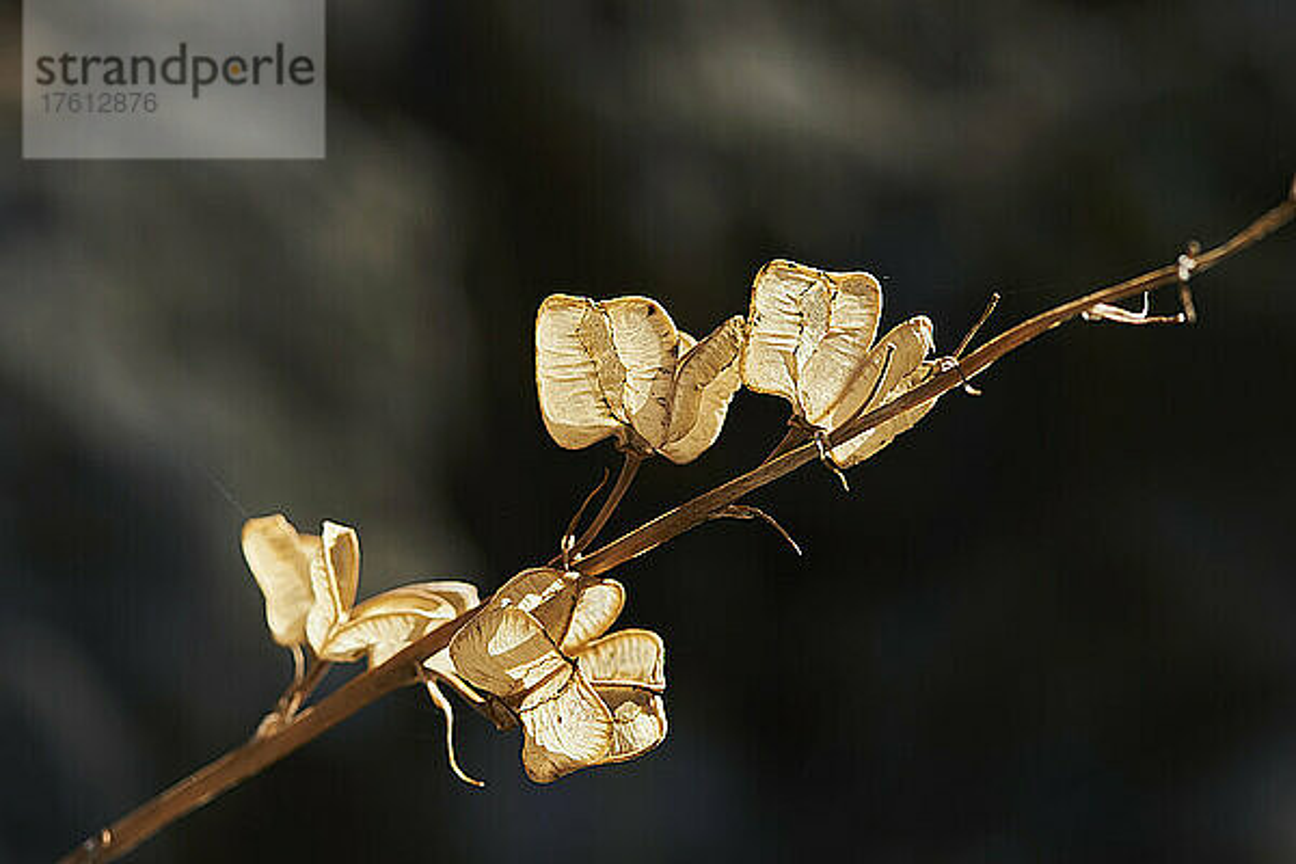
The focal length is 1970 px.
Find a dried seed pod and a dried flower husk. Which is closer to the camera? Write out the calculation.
Dried seed pod: pixel (567, 670), depth ≈ 15.7 cm
Dried flower husk: pixel (331, 595), depth ≈ 17.8 cm
Comparison: 15.7 < 17.8
Closer: dried seed pod
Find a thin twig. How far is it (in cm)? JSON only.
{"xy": [610, 502], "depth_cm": 16.1}
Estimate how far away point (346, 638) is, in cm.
17.9
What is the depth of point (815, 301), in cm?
15.7
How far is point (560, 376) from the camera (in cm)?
16.1
